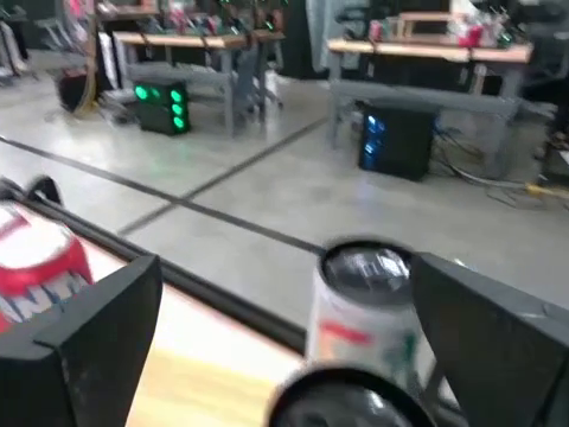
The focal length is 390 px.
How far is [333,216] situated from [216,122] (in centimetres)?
216.0

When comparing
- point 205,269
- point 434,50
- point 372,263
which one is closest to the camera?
point 372,263

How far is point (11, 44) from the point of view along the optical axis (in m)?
5.01

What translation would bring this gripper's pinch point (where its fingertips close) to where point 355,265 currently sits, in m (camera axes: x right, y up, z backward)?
(0.035, -0.007, -0.091)

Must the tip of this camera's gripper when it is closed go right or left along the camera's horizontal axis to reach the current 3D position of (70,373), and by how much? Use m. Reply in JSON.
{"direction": "left", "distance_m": 0.034}

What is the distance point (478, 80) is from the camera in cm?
271.3

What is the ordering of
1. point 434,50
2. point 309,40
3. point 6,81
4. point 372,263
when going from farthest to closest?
point 6,81, point 309,40, point 434,50, point 372,263

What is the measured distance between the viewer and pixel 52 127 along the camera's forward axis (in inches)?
154.49

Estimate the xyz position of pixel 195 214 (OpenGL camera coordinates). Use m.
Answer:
(-0.560, -0.003, -2.385)

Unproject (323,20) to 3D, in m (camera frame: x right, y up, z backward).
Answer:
(0.415, 2.111, -4.295)

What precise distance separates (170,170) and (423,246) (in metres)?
1.90

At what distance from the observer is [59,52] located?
17.019 feet

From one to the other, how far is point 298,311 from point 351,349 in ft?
4.89

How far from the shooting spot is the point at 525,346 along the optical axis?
75 millimetres

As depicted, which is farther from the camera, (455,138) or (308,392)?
(455,138)

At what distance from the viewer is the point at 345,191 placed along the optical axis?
2662 millimetres

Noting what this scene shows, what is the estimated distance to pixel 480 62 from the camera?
244.4 centimetres

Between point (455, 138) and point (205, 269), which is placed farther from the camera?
point (455, 138)

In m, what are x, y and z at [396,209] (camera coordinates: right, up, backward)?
(0.681, 0.026, -2.454)

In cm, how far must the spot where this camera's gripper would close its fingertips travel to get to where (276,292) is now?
166.7

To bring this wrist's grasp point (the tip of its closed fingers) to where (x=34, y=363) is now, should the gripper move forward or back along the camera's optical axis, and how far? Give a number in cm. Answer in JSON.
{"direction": "back", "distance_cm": 6.0}

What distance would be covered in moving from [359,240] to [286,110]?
4371 mm

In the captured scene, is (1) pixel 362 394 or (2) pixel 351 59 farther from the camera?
(2) pixel 351 59

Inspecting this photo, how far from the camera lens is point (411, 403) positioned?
135 millimetres

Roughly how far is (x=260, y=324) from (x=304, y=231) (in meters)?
1.80

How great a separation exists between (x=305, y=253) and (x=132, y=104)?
290.2cm

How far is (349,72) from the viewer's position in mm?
3144
